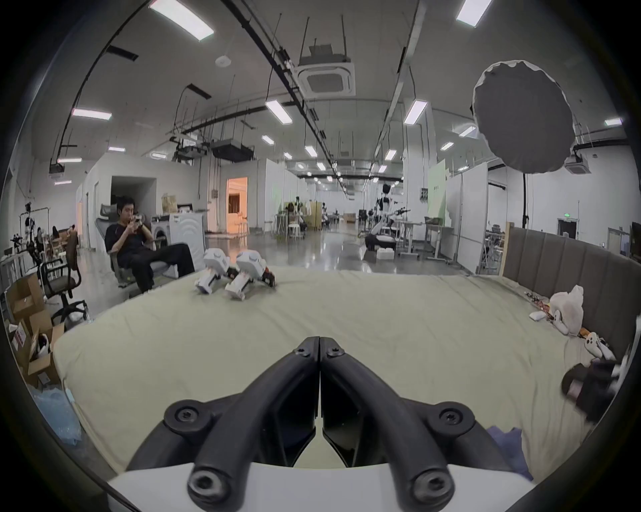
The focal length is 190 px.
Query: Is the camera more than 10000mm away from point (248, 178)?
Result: No.
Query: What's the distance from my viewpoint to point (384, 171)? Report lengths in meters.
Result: 6.648m.
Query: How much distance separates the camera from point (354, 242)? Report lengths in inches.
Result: 201.9in.
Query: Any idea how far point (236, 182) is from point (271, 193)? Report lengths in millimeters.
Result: 1541mm.
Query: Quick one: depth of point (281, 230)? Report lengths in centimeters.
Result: 642.6cm.
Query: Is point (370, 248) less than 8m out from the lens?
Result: Yes.
